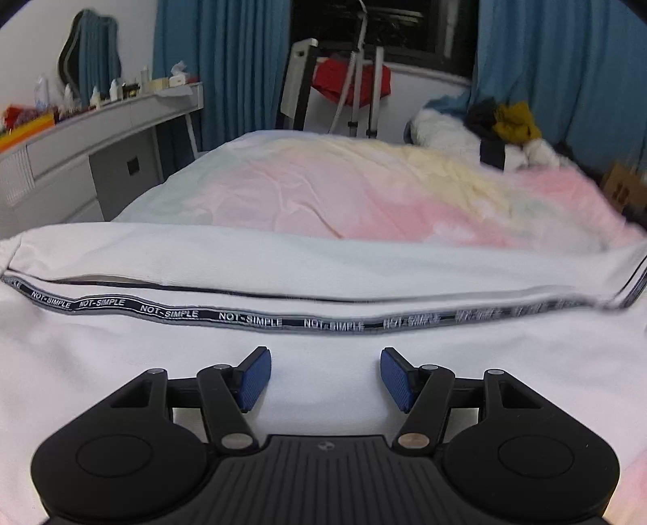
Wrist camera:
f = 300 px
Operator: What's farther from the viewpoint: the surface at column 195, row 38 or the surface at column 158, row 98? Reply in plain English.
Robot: The surface at column 195, row 38.
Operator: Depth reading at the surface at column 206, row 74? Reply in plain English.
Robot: Approximately 1.41 m.
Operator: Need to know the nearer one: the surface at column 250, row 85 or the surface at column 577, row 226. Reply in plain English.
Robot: the surface at column 577, row 226
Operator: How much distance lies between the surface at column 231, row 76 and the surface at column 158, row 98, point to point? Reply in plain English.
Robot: My estimate is 0.51 m.
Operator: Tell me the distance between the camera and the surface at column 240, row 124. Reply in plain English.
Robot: 1.61 m from the camera.
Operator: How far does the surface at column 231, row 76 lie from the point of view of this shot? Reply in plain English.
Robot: Estimated at 1.42 m.
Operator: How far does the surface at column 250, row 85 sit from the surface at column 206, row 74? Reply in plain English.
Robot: I'd say 0.31 m.
